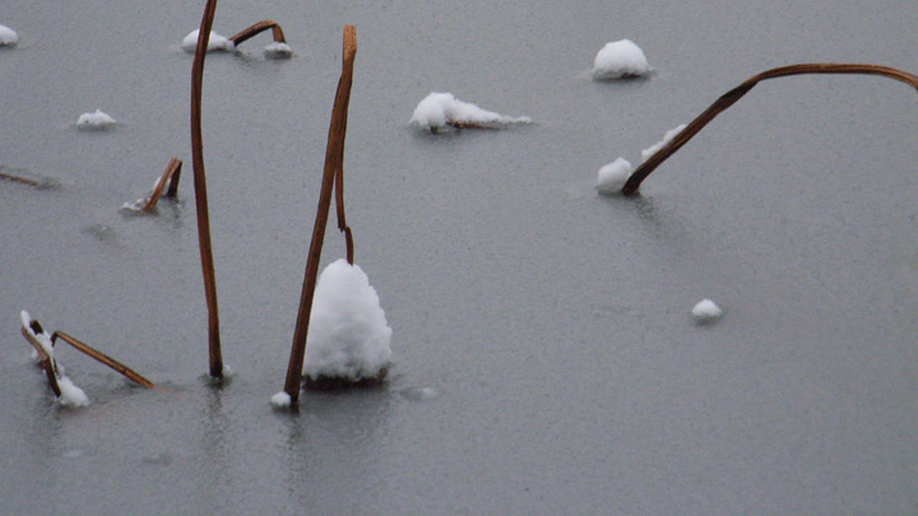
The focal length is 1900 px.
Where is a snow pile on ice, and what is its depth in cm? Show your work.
Position in the image: (346, 328)
Opposite edges: (343, 259), (349, 381)
Size in the image = sqrt((349 - 343)**2 + (381 - 259)**2) = 122 px
Real size ~ 12.2 cm
Depth = focal length * real size / size in the image = 1900 * 12.2 / 122 = 190.0 cm
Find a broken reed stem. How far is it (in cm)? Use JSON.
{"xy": [196, 105], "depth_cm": 185.5}
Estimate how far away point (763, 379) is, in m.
1.90
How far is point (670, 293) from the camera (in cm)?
205.7
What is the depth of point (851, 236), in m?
2.17
